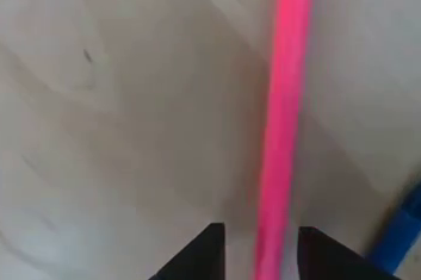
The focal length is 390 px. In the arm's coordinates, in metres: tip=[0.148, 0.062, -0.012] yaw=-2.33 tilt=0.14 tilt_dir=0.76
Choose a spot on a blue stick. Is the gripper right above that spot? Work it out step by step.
Blue stick: pixel (411, 217)
Where the gripper would land: (268, 236)
Gap right in the picture ≈ 0.038 m
Gap up in the picture ≈ 0.007 m
Picture right, in the arm's axes = (cos(yaw), sin(yaw)) = (cos(-2.33), sin(-2.33)) = (-0.688, -0.725)
Picture up, in the arm's axes = (-sin(yaw), cos(yaw)) = (0.725, -0.688)
Move = gap right × picture right + gap up × picture up = 0.038 × (-0.688, -0.725) + 0.007 × (0.725, -0.688) = (-0.021, -0.032) m
Goal = tip + move = (0.148, 0.062) + (-0.021, -0.032) = (0.127, 0.030) m
Length of the move = √((-0.021)² + (-0.032)²) = 0.038 m
Lined up (within 0.02 m)? 0.038 ≥ 0.02, so no
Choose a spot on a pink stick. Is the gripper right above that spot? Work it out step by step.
Pink stick: pixel (276, 138)
Where the gripper would land: (268, 236)
Gap right in the picture ≈ 0.001 m
Gap up in the picture ≈ 0.029 m
Picture right, in the arm's axes = (cos(yaw), sin(yaw)) = (cos(-2.33), sin(-2.33)) = (-0.688, -0.725)
Picture up, in the arm's axes = (-sin(yaw), cos(yaw)) = (0.725, -0.688)
Move = gap right × picture right + gap up × picture up = 0.001 × (-0.688, -0.725) + 0.029 × (0.725, -0.688) = (0.020, -0.021) m
Goal = tip + move = (0.148, 0.062) + (0.020, -0.021) = (0.168, 0.041) m
Length of the move = √(0.020² + (-0.021)²) = 0.029 m
Lined up (within 0.02 m)? 0.029 ≥ 0.02, so no
